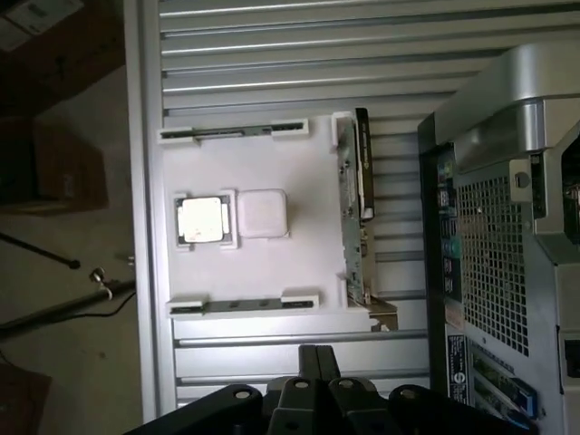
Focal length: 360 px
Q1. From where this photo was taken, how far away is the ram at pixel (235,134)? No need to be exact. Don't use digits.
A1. Three hundred forty-three millimetres

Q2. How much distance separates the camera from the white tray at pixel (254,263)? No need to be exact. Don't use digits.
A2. Three hundred fifty-four millimetres

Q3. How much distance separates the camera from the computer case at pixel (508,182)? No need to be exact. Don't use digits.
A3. Two hundred one millimetres

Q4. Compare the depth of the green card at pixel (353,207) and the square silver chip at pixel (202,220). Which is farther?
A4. The square silver chip

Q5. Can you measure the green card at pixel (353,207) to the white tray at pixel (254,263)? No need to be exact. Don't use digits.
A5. One hundred twenty-one millimetres

